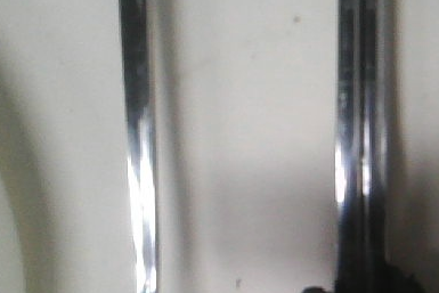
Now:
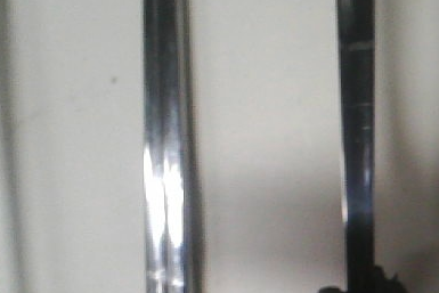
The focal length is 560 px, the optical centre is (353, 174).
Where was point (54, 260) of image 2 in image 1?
[220, 225]
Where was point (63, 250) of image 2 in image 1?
[231, 214]
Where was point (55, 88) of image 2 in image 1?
[228, 31]
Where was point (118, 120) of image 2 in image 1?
[300, 67]
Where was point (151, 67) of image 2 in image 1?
[345, 3]
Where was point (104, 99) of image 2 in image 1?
[285, 43]
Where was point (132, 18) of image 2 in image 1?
out of view
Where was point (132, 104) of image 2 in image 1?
[318, 48]
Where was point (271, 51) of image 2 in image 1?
out of view
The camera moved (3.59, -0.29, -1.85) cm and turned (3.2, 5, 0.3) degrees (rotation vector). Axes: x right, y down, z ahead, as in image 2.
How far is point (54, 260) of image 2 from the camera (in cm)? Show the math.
Same point in image 1: (220, 225)
Lens distortion: small
With the camera's turn undone = (220, 225) rotated by (-3.2, -5, -0.3) degrees = (166, 259)
Disparity in x = 166 - 54 = 112 px
Pixels from centre = 166 - 353 = -187 px
Depth = (focal length * move right - pixels from centre * move ahead) / disparity = (560 * 3.59 - (-187) * (-1.85)) / 112 = (2010.4 - 345.95) / 112 = 1664.45 / 112 = 14.9 cm
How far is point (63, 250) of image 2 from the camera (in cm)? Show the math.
Same point in image 1: (231, 214)
Lens distortion: small
With the camera's turn undone = (231, 214) rotated by (-3.2, -5, -0.3) degrees = (178, 248)
Disparity in x = 178 - 63 = 115 px
Pixels from centre = 178 - 353 = -175 px
Depth = (focal length * move right - pixels from centre * move ahead) / disparity = (560 * 3.59 - (-175) * (-1.85)) / 115 = (2010.4 - 323.75) / 115 = 1686.65 / 115 = 14.7 cm
